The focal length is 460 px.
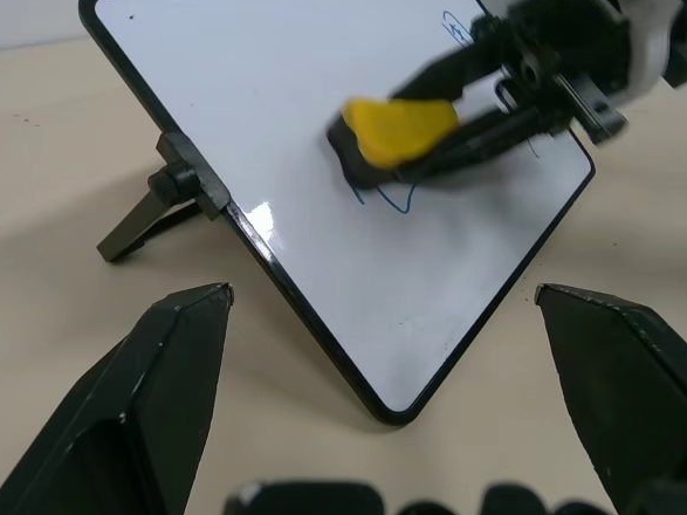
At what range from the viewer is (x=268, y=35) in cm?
20.7

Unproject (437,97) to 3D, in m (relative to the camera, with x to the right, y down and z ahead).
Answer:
(0.045, -0.077, 0.221)

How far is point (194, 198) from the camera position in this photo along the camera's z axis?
158 millimetres

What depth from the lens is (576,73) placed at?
0.622 feet

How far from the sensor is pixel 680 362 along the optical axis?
6.5 cm

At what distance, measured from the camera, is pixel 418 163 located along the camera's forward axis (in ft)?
0.668

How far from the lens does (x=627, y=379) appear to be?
2.75 inches

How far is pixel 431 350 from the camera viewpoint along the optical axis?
0.200 meters

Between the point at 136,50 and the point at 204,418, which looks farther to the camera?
the point at 136,50

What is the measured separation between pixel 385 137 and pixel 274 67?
0.059 metres

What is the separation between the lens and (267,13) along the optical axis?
0.211 metres

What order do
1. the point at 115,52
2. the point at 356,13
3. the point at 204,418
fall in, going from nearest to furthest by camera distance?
the point at 204,418 < the point at 115,52 < the point at 356,13

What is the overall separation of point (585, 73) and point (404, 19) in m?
0.121

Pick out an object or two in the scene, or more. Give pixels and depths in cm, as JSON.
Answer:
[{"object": "black stand leg", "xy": [137, 222], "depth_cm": 19.6}, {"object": "drawings", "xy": [385, 196], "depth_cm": 21.4}]

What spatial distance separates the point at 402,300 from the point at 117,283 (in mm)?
138

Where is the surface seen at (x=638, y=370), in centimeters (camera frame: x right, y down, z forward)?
(4.4, 1.7, 6.8)

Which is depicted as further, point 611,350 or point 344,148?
point 344,148

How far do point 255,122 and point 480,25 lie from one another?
0.118 m
